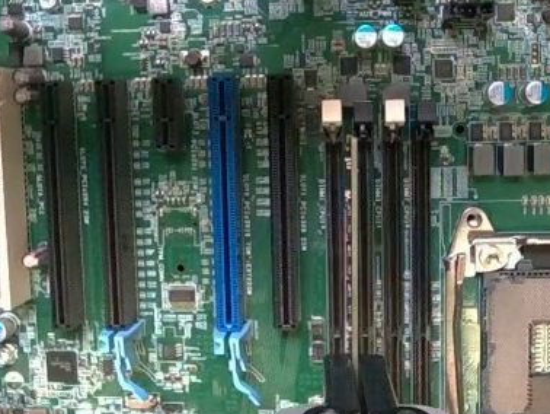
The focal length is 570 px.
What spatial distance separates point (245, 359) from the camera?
8.52 inches

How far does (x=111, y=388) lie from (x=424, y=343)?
119 millimetres

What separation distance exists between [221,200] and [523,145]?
107 mm

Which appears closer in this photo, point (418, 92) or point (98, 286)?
point (418, 92)

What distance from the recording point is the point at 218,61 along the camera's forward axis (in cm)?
20.5

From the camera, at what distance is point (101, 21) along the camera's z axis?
0.681 ft

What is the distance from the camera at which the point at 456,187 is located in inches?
7.95

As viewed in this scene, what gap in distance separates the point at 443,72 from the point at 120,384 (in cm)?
16.6

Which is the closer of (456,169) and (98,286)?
(456,169)

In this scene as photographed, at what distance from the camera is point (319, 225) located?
20.9 cm

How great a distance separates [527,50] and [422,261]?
0.274 feet

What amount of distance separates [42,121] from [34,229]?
4.2 cm

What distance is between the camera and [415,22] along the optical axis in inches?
7.69

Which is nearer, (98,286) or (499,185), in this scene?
(499,185)

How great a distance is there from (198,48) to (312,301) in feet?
0.330

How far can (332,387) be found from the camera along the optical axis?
12.1 centimetres

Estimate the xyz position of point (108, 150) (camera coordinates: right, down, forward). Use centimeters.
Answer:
(-6.0, -2.1, 21.0)

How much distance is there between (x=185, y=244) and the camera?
0.709 feet

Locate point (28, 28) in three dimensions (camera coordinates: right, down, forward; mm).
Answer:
(-90, -66, 210)

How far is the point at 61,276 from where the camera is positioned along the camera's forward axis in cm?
21.6

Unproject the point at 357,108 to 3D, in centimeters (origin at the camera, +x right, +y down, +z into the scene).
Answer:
(2.7, -3.2, 18.5)
